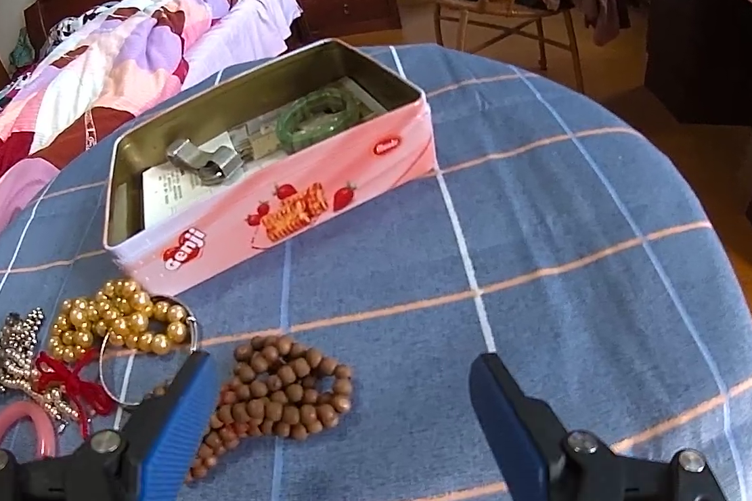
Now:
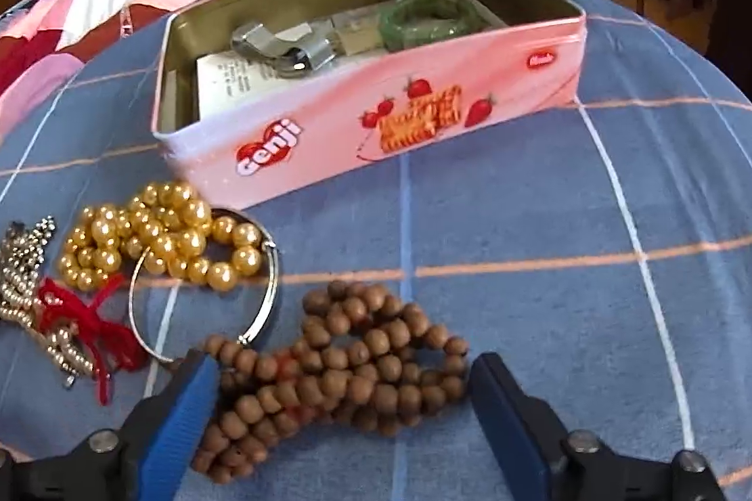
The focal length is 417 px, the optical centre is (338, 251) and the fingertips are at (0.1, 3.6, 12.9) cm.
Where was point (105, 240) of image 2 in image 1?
[80, 324]
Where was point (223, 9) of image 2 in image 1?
[158, 129]
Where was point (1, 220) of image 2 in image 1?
out of view
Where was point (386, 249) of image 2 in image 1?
[269, 314]
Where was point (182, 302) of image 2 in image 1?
[136, 365]
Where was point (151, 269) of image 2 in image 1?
[114, 343]
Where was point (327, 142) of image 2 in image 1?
[224, 241]
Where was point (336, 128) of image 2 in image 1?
[229, 230]
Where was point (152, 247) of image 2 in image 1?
[113, 327]
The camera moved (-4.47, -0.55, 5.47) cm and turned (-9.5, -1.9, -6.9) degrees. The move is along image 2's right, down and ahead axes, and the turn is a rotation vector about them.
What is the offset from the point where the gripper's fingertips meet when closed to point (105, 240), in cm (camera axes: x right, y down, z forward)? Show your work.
Same point in image 1: (80, 324)
Lens distortion: too large to triangulate
Estimated depth: about 15.3 cm
Right of the camera: about -9.7 cm
Down from the camera: about -0.4 cm
From the fingertips = (right, down, depth) - fingertips = (-9.7, -0.4, 15.3) - (0.1, 3.6, 12.9) = (-9.8, -4.0, 2.4) cm
Would closing now pinch that exact spot? no
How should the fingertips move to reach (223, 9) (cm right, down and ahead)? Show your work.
Same point in image 1: (158, 129)
Lens distortion: too large to triangulate
Estimated depth: about 22.7 cm
Right of the camera: about -7.4 cm
Down from the camera: about -15.5 cm
From the fingertips = (right, down, depth) - fingertips = (-7.4, -15.5, 22.7) - (0.1, 3.6, 12.9) = (-7.5, -19.1, 9.8) cm
Would closing now pinch that exact spot? no
